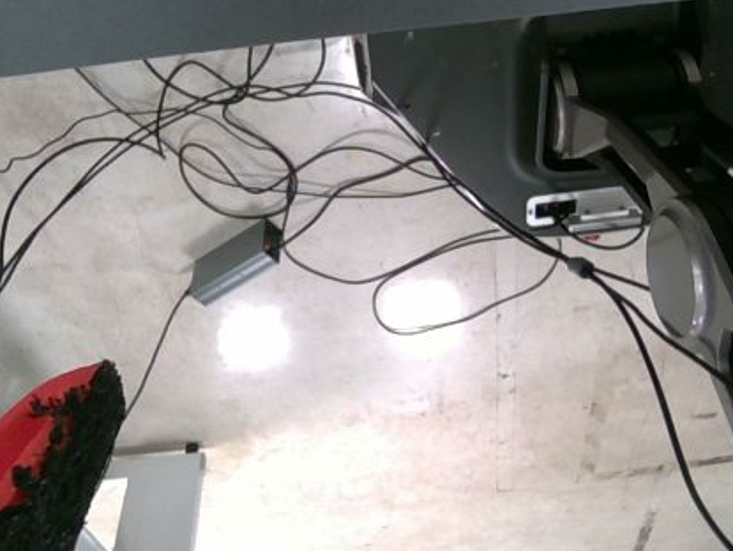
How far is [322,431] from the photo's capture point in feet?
6.837

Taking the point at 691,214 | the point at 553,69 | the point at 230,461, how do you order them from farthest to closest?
1. the point at 230,461
2. the point at 553,69
3. the point at 691,214

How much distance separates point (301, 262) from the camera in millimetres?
1533

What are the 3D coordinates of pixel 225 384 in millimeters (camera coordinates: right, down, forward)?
(-379, 291, 1876)

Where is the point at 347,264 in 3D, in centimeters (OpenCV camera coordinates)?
(-4.3, -2.7, 154.6)

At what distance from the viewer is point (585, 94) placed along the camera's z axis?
79.8 centimetres

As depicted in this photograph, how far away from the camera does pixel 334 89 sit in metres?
1.198

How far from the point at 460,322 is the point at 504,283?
0.169 meters

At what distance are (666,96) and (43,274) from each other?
1.317 meters

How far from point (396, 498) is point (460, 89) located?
6.181 ft

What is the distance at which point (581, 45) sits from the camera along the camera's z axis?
827 millimetres

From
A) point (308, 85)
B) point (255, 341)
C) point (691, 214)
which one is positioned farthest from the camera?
point (255, 341)

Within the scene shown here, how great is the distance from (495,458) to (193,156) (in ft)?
4.815

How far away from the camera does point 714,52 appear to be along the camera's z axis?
0.836 meters

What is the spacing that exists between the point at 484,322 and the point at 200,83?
92.1 centimetres

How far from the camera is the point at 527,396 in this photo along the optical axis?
2.001m

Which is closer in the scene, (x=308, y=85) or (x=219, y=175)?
(x=308, y=85)

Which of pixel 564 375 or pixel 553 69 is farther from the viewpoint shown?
pixel 564 375

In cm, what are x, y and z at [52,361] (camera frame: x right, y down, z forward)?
(-79.6, 21.6, 176.5)

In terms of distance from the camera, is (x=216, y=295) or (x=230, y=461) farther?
(x=230, y=461)

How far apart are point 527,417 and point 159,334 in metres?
1.100

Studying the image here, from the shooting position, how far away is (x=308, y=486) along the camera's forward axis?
7.675ft

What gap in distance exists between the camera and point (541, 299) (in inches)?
65.91
